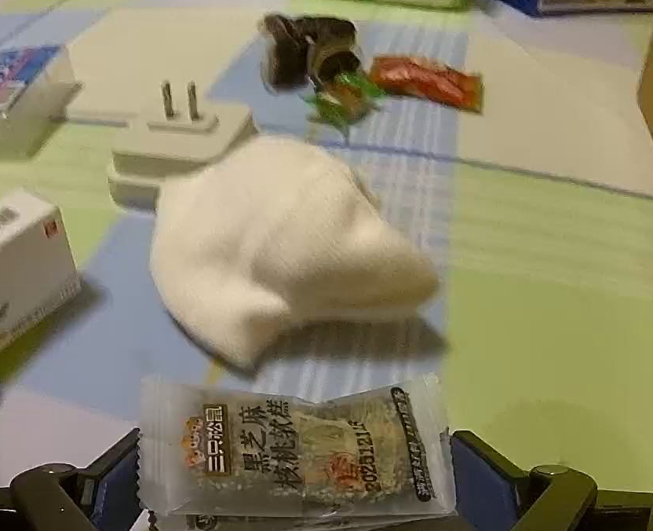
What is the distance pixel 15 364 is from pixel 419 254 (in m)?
0.148

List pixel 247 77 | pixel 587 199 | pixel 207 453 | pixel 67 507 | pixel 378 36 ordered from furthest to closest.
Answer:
pixel 378 36
pixel 247 77
pixel 587 199
pixel 207 453
pixel 67 507

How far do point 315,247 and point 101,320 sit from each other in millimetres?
93

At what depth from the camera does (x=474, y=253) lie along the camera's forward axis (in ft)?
0.794

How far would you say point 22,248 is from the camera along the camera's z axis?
18.0 centimetres

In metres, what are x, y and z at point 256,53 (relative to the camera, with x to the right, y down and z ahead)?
(-0.046, -0.142, 0.376)

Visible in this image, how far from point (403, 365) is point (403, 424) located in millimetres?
62

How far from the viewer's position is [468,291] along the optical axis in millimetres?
227

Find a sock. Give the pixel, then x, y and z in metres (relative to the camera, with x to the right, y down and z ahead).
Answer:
(281,251), at (-0.014, -0.004, 0.177)

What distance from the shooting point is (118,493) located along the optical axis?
10.5cm

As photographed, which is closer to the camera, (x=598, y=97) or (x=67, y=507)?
(x=67, y=507)

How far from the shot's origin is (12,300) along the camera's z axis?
0.184m

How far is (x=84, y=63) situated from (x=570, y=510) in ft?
1.320

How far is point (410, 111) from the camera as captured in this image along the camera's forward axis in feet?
1.061

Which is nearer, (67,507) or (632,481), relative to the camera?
(67,507)

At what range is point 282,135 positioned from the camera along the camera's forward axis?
0.997 ft

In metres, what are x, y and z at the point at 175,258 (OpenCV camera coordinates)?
(-0.053, -0.003, 0.204)

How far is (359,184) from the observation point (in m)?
0.200
